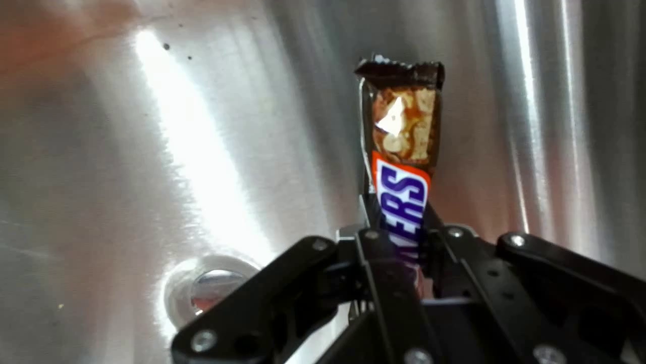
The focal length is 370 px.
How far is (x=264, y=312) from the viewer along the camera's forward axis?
0.301 feet

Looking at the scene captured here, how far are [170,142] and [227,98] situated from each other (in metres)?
0.038

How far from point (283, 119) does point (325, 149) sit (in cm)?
2.5

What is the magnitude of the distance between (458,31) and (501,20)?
0.018m

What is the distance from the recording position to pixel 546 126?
0.169 meters

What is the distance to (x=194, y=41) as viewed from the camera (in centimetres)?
16.7

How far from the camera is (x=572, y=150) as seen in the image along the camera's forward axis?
171 mm

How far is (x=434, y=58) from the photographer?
164mm

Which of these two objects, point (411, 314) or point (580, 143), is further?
point (580, 143)

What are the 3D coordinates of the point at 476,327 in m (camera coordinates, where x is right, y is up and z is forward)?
(0.036, -0.034, 0.087)

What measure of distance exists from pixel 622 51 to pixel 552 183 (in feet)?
0.202

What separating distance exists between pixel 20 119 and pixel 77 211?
0.053 m

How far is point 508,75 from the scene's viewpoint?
0.163 m

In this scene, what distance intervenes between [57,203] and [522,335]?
0.223m

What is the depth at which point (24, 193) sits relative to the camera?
0.199 m

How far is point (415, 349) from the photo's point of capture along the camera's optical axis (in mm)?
71

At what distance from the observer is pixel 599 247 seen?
0.187m

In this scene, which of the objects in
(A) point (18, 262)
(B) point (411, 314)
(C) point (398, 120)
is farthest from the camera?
(A) point (18, 262)

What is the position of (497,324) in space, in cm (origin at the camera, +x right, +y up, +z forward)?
(3.7, -3.0, 7.9)

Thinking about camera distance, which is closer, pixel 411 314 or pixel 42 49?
pixel 411 314

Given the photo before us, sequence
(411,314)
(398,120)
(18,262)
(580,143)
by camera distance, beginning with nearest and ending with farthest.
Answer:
(411,314)
(398,120)
(580,143)
(18,262)

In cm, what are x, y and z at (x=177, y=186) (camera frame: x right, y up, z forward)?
(-7.7, -0.2, 19.2)

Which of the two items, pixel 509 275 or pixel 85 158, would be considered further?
pixel 85 158
